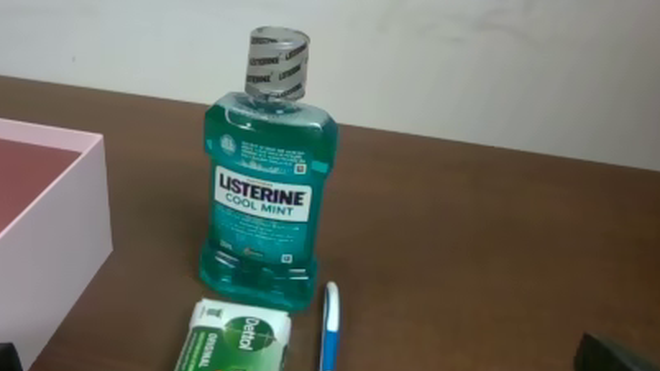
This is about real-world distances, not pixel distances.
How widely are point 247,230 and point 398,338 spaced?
0.118 meters

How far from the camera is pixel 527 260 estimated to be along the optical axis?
1.461 feet

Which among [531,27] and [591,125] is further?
[591,125]

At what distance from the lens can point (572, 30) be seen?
57.8 centimetres

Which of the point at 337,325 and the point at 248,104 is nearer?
the point at 248,104

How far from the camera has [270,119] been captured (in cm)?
28.5

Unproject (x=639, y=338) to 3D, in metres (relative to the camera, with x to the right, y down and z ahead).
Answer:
(0.209, 0.104, 0.383)

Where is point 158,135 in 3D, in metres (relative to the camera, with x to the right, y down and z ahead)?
(-0.179, -0.052, 0.539)

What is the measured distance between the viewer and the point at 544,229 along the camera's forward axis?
19.35 inches

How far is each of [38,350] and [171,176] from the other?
21.4 centimetres

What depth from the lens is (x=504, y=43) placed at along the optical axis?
58.7 centimetres

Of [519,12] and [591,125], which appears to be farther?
[591,125]

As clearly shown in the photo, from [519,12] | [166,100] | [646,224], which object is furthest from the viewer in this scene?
[166,100]

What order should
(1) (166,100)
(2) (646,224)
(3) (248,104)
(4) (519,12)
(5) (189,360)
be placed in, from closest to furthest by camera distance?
(5) (189,360) → (3) (248,104) → (2) (646,224) → (4) (519,12) → (1) (166,100)

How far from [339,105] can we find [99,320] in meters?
0.391

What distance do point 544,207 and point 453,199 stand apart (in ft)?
0.286

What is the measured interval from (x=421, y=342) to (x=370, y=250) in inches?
3.74

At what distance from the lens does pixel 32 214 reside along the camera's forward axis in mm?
252

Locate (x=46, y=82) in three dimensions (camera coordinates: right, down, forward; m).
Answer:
(-0.348, -0.126, 0.621)

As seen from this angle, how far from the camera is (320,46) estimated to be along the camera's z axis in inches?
23.50

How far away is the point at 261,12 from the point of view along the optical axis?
0.581m

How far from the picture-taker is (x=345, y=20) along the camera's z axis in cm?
58.1
